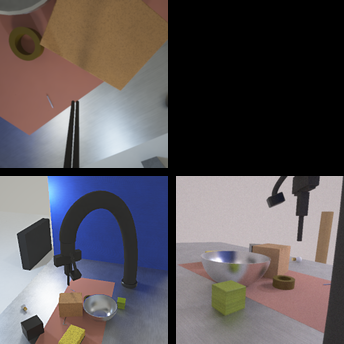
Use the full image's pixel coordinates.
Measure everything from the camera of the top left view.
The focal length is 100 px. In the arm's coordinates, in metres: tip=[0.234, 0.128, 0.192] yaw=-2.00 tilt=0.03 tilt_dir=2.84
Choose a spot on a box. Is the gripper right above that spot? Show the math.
Box: pixel (106, 36)
Going straight down, the gripper lands at: (76, 73)
Gap right in the picture: about 0.029 m
Gap up in the picture: about 0.066 m
Picture right, in the arm's axes = (cos(yaw), sin(yaw)) = (cos(-2.00), sin(-2.00)) = (-0.416, -0.909)
Picture up, in the arm's axes = (-sin(yaw), cos(yaw)) = (0.909, -0.416)
Move = gap right * picture right + gap up * picture up = 0.029 * (-0.416, -0.909) + 0.066 * (0.909, -0.416) = (0.048, -0.054) m
Target = tip + move = (0.234, 0.128) + (0.048, -0.054) = (0.282, 0.074) m
Distance to move = sqrt(0.048^2 + (-0.054)^2) = 0.072 m
Lined up (within 0.02 m)? 0.072 >= 0.02, so no
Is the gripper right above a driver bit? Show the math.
Driver bit: pixel (50, 101)
Going straight down, the gripper lands at: (76, 73)
Gap right in the picture: about -0.060 m
Gap up in the picture: about -0.066 m
Picture right, in the arm's axes = (cos(yaw), sin(yaw)) = (cos(-2.00), sin(-2.00)) = (-0.416, -0.909)
Picture up, in the arm's axes = (-sin(yaw), cos(yaw)) = (0.909, -0.416)
Move = gap right * picture right + gap up * picture up = -0.060 * (-0.416, -0.909) + (-0.066) * (0.909, -0.416) = (-0.035, 0.082) m
Target = tip + move = (0.234, 0.128) + (-0.035, 0.082) = (0.199, 0.210) m
Distance to move = sqrt((-0.035)^2 + 0.082^2) = 0.089 m
Lined up (within 0.02 m)? 0.089 >= 0.02, so no
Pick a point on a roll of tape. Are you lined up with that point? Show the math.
Roll of tape: pixel (18, 47)
Going straight down, the gripper lands at: (76, 73)
Gap right in the picture: about -0.098 m
Gap up in the picture: about 0.051 m
Picture right, in the arm's axes = (cos(yaw), sin(yaw)) = (cos(-2.00), sin(-2.00)) = (-0.416, -0.909)
Picture up, in the arm's axes = (-sin(yaw), cos(yaw)) = (0.909, -0.416)
Move = gap right * picture right + gap up * picture up = -0.098 * (-0.416, -0.909) + 0.051 * (0.909, -0.416) = (0.087, 0.068) m
Target = tip + move = (0.234, 0.128) + (0.087, 0.068) = (0.321, 0.196) m
Distance to move = sqrt(0.087^2 + 0.068^2) = 0.110 m
Lined up (within 0.02 m)? 0.110 >= 0.02, so no
